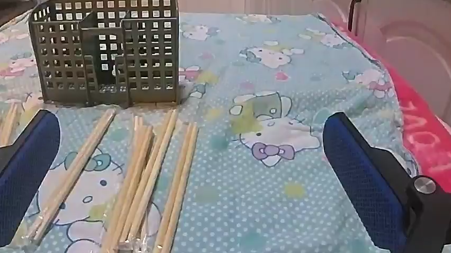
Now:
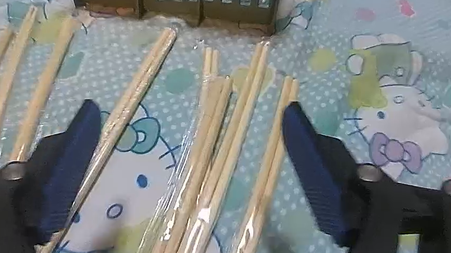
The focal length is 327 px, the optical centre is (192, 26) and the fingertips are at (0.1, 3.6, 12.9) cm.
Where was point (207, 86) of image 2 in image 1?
[136, 132]
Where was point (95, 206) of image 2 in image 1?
[74, 198]
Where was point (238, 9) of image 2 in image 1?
[153, 92]
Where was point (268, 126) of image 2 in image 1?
[179, 150]
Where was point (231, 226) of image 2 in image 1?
[162, 197]
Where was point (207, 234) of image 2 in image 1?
[147, 202]
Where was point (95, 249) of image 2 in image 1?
[77, 220]
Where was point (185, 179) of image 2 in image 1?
[129, 178]
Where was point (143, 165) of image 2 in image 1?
[103, 175]
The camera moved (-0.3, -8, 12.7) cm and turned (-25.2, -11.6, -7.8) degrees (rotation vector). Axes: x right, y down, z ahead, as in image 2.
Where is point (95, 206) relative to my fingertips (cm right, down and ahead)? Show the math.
In image 1: (74, 198)
Lens distortion: large, but it mostly cancels out here
With the camera's turn undone = (74, 198) rotated by (25.2, 11.6, 7.8) degrees = (144, 26)
Shift in y = 26 - 206 = -180 px
Pixels from centre = 26 - 26 = 0 px
Depth = (focal length · move down - pixels from centre · move ahead) / shift = (327 · (-8) - 0 · 12.7) / (-180) = (-2616 - 0) / (-180) = -2616 / (-180) = 14.5 cm
Right of the camera ≈ -5.1 cm
Down from the camera ≈ 9.3 cm
Offset = (right, down, depth) - fingertips = (-5.1, 9.3, 14.5) - (0.1, 3.6, 12.9) = (-5.2, 5.7, 1.6) cm
Would closing now pinch that exact spot? no
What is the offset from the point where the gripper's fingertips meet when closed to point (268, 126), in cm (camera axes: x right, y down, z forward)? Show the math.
In image 1: (179, 150)
Lens distortion: small
With the camera's turn undone = (179, 150) rotated by (25.2, 11.6, 7.8) degrees = (239, 3)
Shift in y = 3 - 126 = -123 px
Pixels from centre = 3 - 26 = -23 px
Depth = (focal length · move down - pixels from centre · move ahead) / shift = (327 · (-8) - (-23) · 12.7) / (-123) = (-2616 - (-292.1)) / (-123) = -2323.9 / (-123) = 18.9 cm
Right of the camera ≈ 4.7 cm
Down from the camera ≈ 6.1 cm
Offset = (right, down, depth) - fingertips = (4.7, 6.1, 18.9) - (0.1, 3.6, 12.9) = (4.6, 2.5, 6.0) cm
Would closing now pinch that exact spot? no
